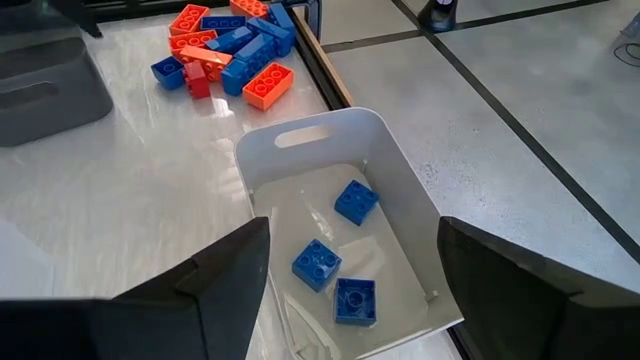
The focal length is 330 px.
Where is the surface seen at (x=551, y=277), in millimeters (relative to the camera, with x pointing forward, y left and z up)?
(64, -46, -20)

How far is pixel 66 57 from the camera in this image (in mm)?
321

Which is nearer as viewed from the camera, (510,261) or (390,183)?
(510,261)

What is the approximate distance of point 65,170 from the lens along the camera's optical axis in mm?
341

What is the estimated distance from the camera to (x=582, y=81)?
1802mm

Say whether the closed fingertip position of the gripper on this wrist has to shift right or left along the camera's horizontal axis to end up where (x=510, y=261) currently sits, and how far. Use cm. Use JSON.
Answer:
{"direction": "right", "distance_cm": 3.2}

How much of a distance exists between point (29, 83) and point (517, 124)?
1.79 metres

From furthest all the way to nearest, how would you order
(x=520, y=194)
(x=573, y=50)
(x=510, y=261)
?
(x=573, y=50), (x=520, y=194), (x=510, y=261)

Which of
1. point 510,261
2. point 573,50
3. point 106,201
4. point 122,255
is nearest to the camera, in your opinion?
point 510,261

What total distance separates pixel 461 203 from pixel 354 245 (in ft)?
3.73

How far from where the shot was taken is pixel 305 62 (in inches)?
17.92

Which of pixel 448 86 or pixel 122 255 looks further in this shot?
pixel 448 86

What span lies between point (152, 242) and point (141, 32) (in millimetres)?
348

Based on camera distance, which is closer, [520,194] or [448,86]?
[520,194]

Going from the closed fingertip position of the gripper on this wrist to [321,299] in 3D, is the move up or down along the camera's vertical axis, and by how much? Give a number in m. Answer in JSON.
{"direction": "down", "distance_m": 0.085}

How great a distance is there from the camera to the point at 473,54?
73.71 inches

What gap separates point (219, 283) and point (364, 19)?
220.4 cm

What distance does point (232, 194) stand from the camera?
33.8 cm

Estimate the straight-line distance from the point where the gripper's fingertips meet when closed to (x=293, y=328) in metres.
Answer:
0.19

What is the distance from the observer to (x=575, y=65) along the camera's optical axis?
6.172 ft

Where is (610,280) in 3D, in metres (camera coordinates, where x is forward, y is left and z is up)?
(1.173, -1.057, -0.367)

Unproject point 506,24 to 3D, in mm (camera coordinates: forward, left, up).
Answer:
(2084, -1206, 1005)

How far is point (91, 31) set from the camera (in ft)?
0.91

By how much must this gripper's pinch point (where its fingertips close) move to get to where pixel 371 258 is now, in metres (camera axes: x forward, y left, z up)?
(0.196, -0.038, -0.055)

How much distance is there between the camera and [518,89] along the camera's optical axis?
1.73m

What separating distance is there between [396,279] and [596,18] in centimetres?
287.8

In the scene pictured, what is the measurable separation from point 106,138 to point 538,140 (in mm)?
1731
